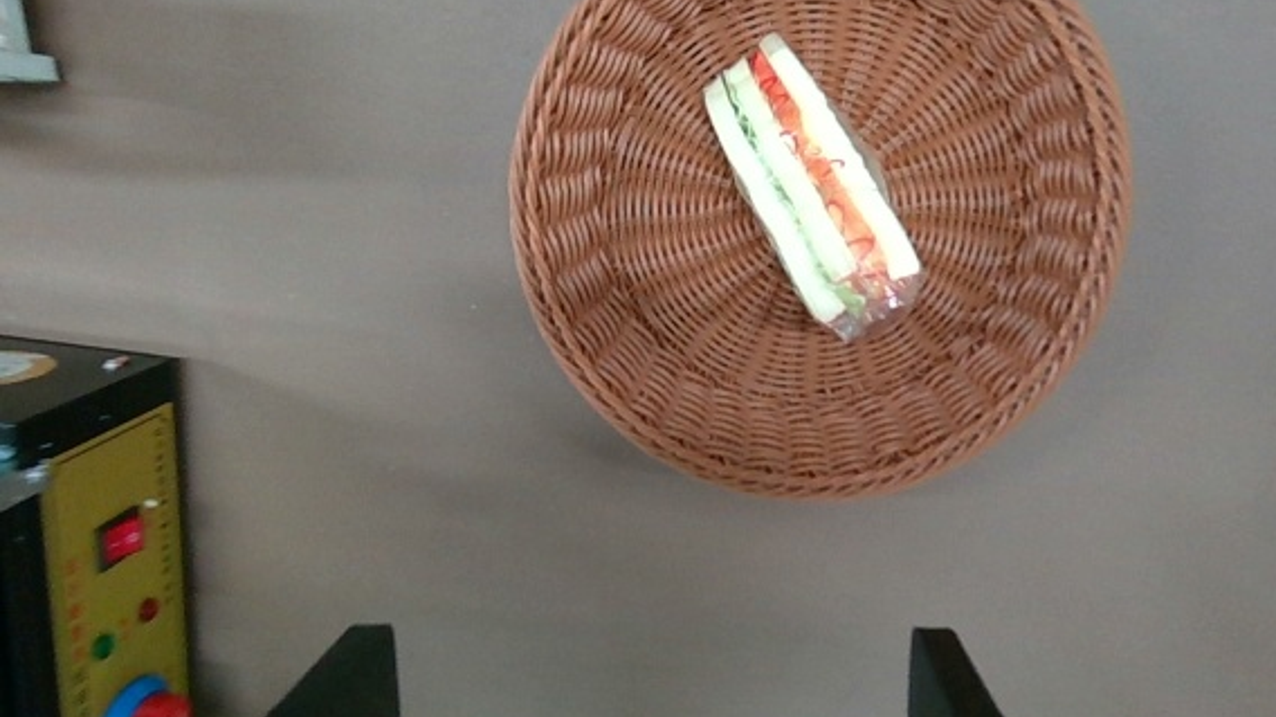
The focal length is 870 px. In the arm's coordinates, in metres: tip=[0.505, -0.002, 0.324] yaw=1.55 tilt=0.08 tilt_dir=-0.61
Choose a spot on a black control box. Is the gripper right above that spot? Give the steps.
Black control box: pixel (90, 596)
Going straight down, the gripper lands at: (725, 319)
Gap right in the picture ≈ -0.325 m
Gap up in the picture ≈ -0.128 m
Picture right, in the arm's axes = (cos(yaw), sin(yaw)) = (cos(1.55), sin(1.55)) = (0.021, 1.000)
Picture up, in the arm's axes = (-sin(yaw), cos(yaw)) = (-1.000, 0.021)
Move = gap right × picture right + gap up × picture up = -0.325 × (0.021, 1.000) + (-0.128) × (-1.000, 0.021) = (0.121, -0.328) m
New position = tip + move = (0.505, -0.002) + (0.121, -0.328) = (0.626, -0.330) m
Distance to move = √(0.121² + (-0.328)²) = 0.350 m
Lined up (within 0.02 m)? 0.350 ≥ 0.02, so no
